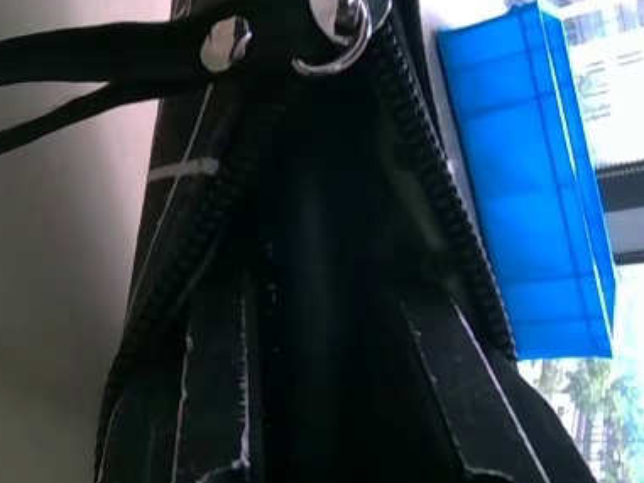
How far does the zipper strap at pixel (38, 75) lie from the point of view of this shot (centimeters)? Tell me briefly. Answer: The camera is 7.7 cm from the zipper strap at pixel (38, 75).
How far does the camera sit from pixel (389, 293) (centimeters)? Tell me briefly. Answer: About 7.6 cm.
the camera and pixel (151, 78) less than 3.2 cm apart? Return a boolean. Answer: false
